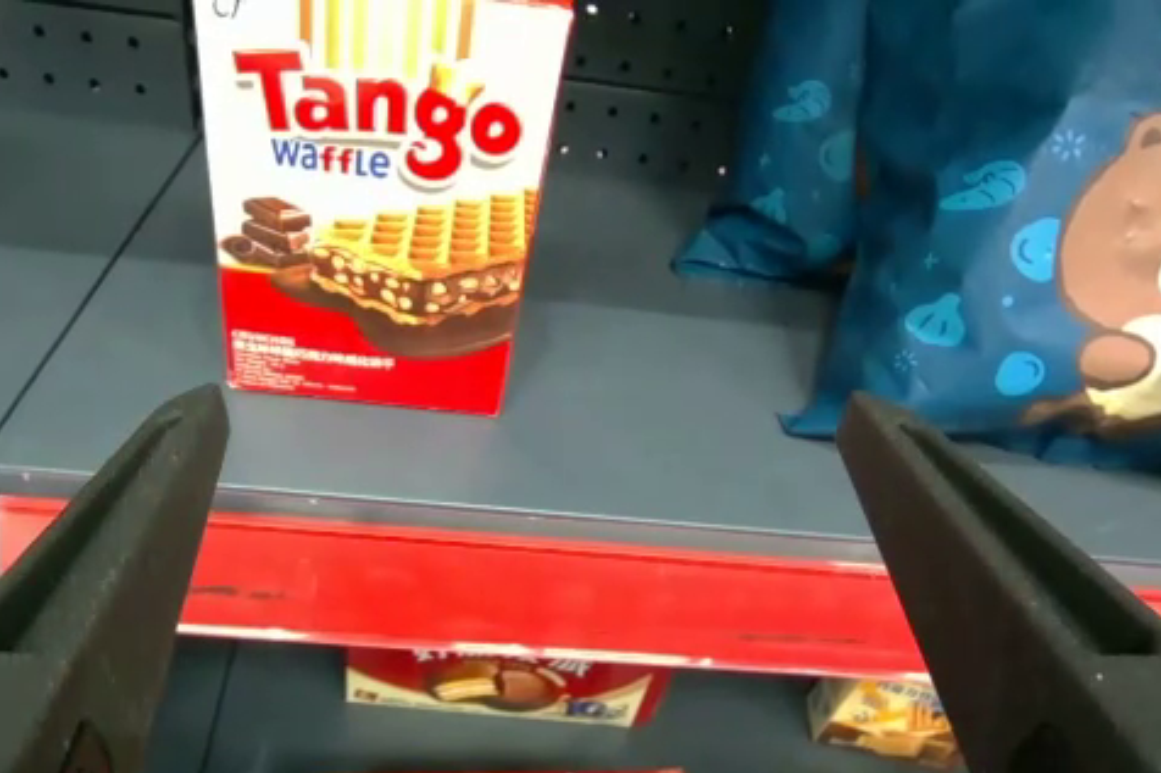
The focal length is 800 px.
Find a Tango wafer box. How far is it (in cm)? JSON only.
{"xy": [384, 198], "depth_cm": 23.2}
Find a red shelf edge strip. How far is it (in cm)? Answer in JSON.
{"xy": [435, 598], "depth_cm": 25.6}
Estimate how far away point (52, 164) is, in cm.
39.2
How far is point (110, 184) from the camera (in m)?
0.38
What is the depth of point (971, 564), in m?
0.09
